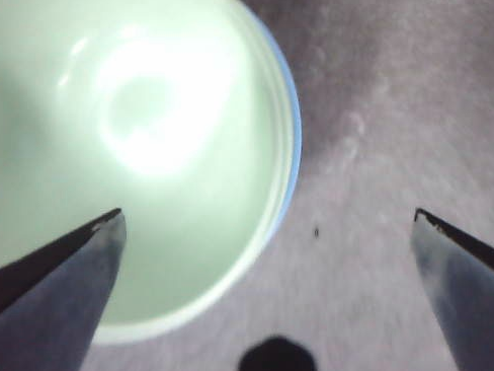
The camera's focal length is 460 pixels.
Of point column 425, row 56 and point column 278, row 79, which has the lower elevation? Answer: Point column 425, row 56
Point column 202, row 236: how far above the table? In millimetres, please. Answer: 43 mm
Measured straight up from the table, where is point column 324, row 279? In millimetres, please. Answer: 0 mm
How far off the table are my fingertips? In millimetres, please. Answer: 94 mm
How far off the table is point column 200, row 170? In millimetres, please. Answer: 18 mm
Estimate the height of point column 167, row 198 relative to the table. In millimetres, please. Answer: 21 mm
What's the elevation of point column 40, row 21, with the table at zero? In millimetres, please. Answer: 58 mm
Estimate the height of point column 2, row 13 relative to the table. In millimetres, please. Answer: 71 mm
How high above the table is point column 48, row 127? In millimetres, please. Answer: 41 mm
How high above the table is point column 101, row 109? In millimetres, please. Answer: 18 mm
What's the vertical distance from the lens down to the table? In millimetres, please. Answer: 224 mm
